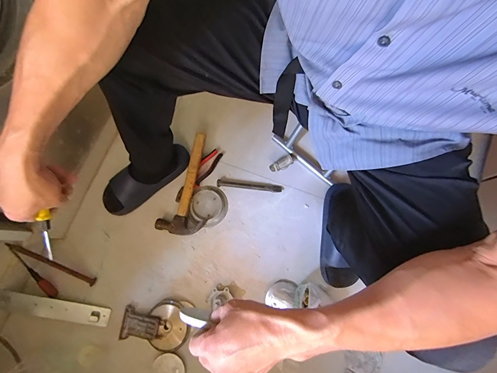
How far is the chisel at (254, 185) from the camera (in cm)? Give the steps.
Edges: (216, 181), (283, 188)
Actual size ≈ 19.7 cm
Size in the image = √((283 − 216)² + (188 − 181)²) = 67 px
Focal length ≈ 280 px
Distance from the camera = focal length × actual size / size in the image = 280 × 19.7 / 67 = 82.3 cm
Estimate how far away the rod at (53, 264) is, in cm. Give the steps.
Edges: (5, 244), (95, 282)
Actual size ≈ 26.6 cm
Size in the image = √((95 − 5)² + (282 − 244)²) = 98 px
Distance from the camera = focal length × actual size / size in the image = 280 × 26.6 / 98 = 76.0 cm
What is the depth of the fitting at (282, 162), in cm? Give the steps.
Edges: (271, 171), (293, 155)
Actual size ≈ 8.1 cm
Size in the image = √((293 − 271)² + (171 − 155)²) = 27 px
Distance from the camera = focal length × actual size / size in the image = 280 × 8.1 / 27 = 84.0 cm
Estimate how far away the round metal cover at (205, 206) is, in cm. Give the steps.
Edges: (208, 185), (208, 227)
Actual size ≈ 12.3 cm
Size in the image = 227 − 185 = 42 px
Distance from the camera = focal length × actual size / size in the image = 280 × 12.3 / 42 = 82.0 cm
